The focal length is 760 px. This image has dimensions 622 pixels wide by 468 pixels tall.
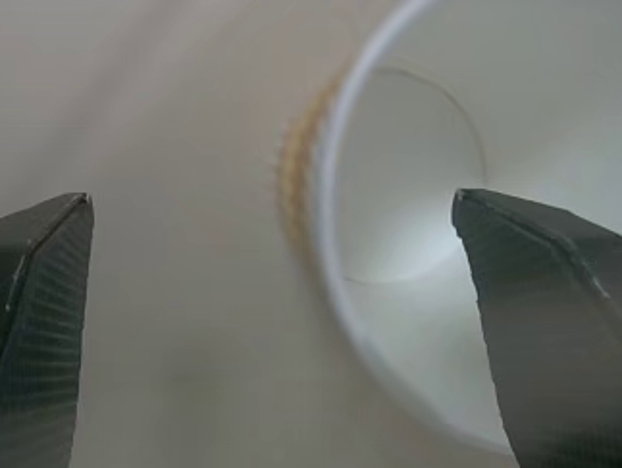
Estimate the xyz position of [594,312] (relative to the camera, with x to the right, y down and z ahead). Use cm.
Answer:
(2.6, 0.7, 7.5)

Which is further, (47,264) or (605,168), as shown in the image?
(605,168)

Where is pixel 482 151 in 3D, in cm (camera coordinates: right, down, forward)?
(4.1, -2.1, 19.2)

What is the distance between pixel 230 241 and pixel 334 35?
56mm

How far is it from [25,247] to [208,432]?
4.56 inches

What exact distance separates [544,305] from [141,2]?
122mm

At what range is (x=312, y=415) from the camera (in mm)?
188

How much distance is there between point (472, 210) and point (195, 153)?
90 mm

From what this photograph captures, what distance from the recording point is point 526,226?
3.47 inches

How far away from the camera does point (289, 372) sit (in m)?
0.19

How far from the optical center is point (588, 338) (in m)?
0.08

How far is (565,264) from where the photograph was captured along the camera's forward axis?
0.261 feet

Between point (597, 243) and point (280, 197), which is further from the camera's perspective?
point (280, 197)

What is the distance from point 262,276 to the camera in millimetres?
183

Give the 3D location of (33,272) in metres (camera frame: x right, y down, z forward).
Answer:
(-0.028, 0.004, 0.074)

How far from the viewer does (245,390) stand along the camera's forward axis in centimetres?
18.4

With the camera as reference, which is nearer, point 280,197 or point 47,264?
point 47,264

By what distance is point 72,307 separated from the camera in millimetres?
89

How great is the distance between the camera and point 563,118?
0.621ft

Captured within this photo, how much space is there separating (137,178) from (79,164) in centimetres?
1.4
